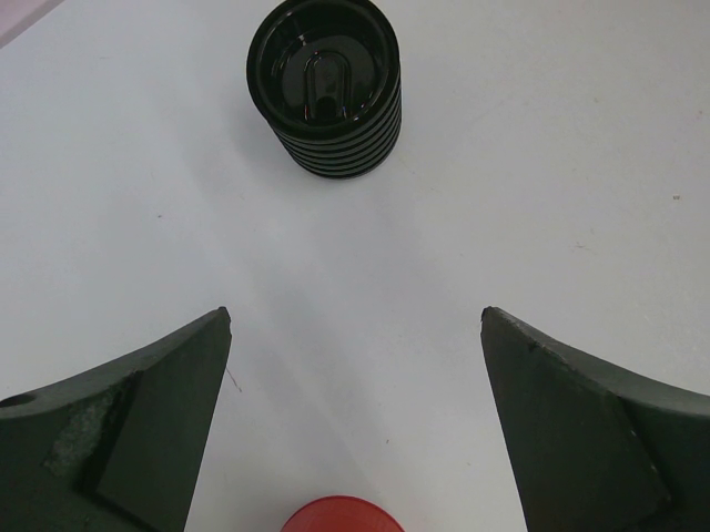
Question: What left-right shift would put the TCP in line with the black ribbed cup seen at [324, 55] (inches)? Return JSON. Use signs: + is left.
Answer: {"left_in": 0.8}

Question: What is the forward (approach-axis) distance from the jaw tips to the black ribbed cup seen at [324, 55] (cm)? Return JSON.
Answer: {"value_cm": 19.5}

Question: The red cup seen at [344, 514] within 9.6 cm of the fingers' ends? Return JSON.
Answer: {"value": false}

